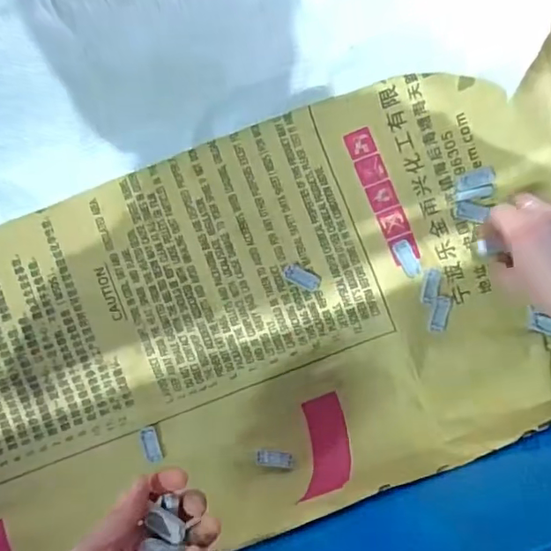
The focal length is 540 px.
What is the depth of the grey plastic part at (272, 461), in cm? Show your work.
Opposite edges: (255, 458), (295, 461)
Real span: about 3.8 cm
Apparent span = sqrt((295 - 255)^2 + (461 - 458)^2) = 40 px
Distance = focal length * real span / apparent span = 540 * 3.8 / 40 = 51.3 cm
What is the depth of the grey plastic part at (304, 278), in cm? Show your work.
Opposite edges: (283, 268), (320, 285)
Real span: about 4.0 cm
Apparent span = sqrt((320 - 283)^2 + (285 - 268)^2) = 41 px
Distance = focal length * real span / apparent span = 540 * 4.0 / 41 = 52.7 cm
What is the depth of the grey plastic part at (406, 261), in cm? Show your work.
Opposite edges: (397, 241), (418, 277)
Real span: about 3.9 cm
Apparent span = sqrt((418 - 397)^2 + (277 - 241)^2) = 42 px
Distance = focal length * real span / apparent span = 540 * 3.9 / 42 = 50.1 cm
